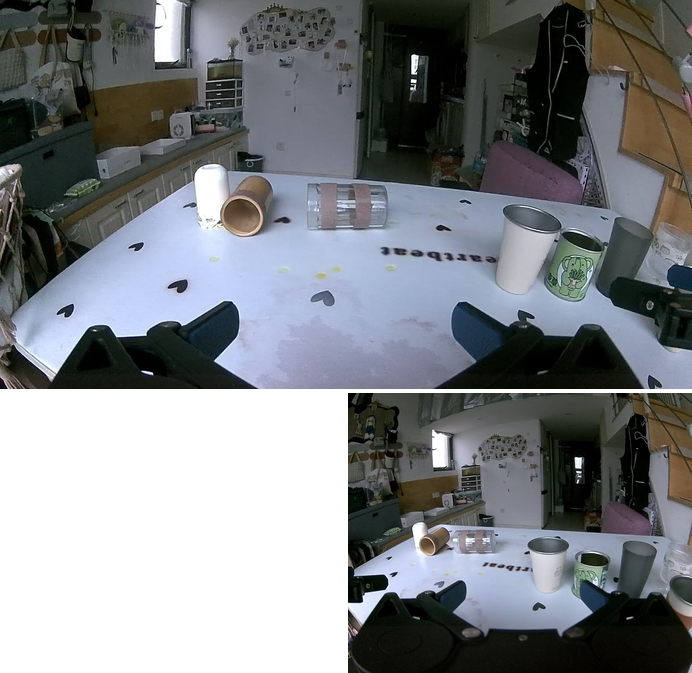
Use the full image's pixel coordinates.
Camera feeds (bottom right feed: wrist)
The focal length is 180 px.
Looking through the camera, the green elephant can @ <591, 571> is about 299mm away.
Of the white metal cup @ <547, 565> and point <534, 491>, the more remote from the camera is point <534, 491>.
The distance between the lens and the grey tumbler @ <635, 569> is 270mm.
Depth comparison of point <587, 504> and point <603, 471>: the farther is point <587, 504>.
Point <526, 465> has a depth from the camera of 2759mm.
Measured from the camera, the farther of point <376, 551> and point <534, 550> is point <376, 551>.
